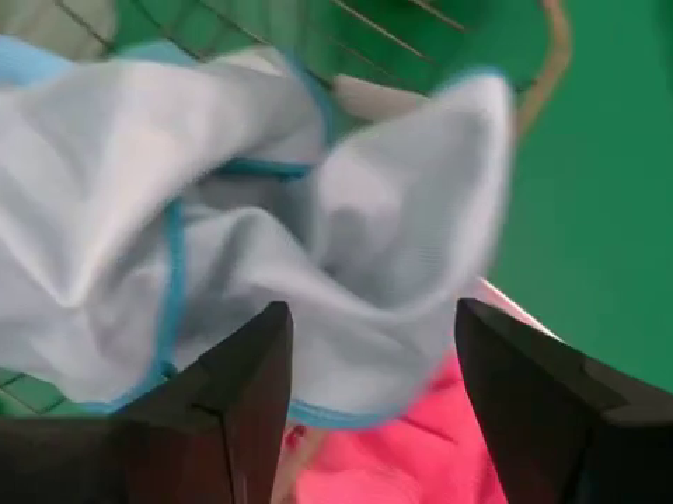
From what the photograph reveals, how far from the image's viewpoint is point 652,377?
10.94 inches

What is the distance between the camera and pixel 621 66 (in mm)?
284

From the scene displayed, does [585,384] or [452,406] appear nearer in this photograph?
[585,384]

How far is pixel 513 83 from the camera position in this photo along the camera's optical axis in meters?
0.279

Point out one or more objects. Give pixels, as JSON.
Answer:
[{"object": "light blue towel", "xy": [161, 238]}]

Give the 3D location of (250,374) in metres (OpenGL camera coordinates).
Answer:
(-0.013, -0.019, -0.070)

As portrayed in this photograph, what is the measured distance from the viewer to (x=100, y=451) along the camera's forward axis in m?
0.034

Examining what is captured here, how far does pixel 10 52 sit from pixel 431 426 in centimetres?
23.1

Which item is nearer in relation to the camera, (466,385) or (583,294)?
(466,385)

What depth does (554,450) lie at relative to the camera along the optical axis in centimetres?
6.8

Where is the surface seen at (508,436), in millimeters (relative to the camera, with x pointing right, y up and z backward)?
(31, -33, -82)

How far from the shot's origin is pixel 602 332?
27.9 centimetres

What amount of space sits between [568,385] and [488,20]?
0.276m

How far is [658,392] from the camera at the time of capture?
6.4cm

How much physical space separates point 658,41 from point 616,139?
0.224 feet

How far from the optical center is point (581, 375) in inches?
2.69

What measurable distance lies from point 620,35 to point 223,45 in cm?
24.6

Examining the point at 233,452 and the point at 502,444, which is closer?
the point at 233,452
